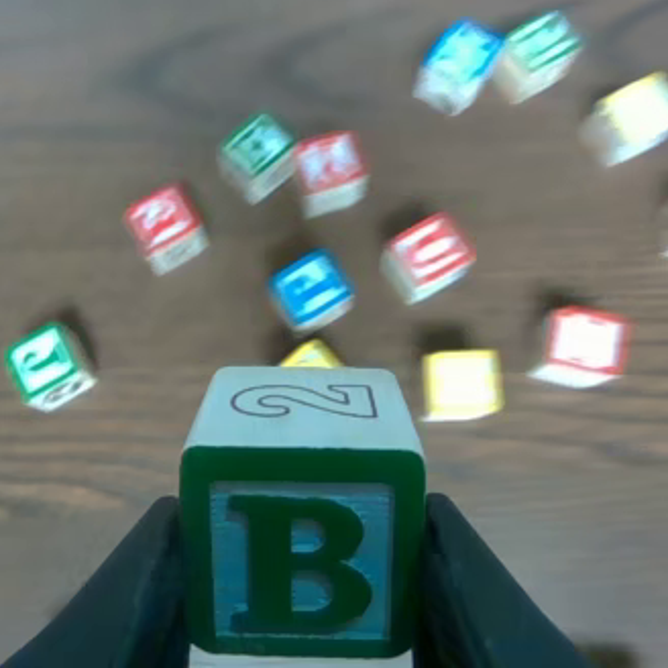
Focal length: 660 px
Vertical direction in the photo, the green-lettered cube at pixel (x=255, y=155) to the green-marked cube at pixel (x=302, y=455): down.
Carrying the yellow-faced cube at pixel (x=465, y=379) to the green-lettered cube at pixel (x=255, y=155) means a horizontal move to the left in the frame.
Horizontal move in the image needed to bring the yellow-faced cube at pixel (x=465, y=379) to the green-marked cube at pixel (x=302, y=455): left.
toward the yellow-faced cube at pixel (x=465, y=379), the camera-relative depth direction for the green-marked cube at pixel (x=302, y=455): farther
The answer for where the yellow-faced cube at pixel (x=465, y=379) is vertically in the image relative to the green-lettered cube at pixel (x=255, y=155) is down.
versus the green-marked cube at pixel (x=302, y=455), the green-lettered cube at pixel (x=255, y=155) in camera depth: farther
